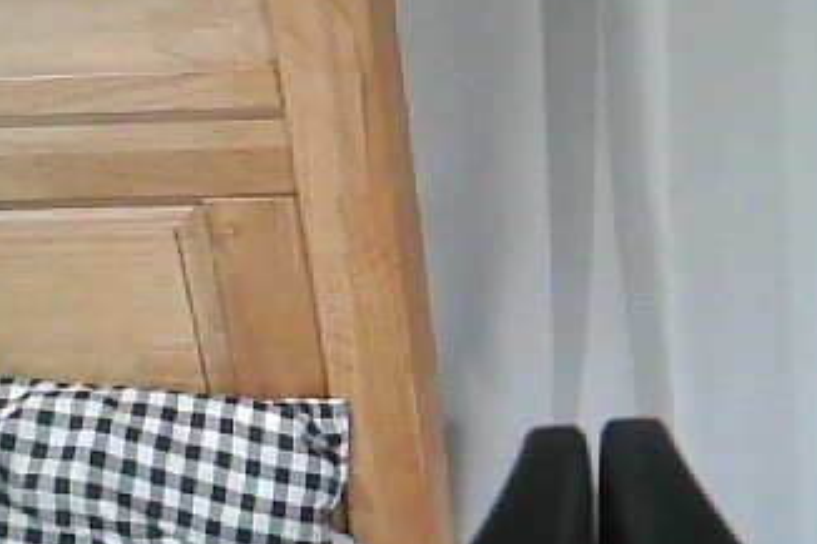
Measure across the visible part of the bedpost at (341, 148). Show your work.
Actual span ≈ 6.9 cm
Edges: (294, 154), (406, 140)
Span in pixels = sqrt((406 - 294)^2 + (154 - 140)^2) = 113 px
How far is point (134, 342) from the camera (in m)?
0.83
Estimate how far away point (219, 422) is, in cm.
81.3
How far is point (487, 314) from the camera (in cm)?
91.2
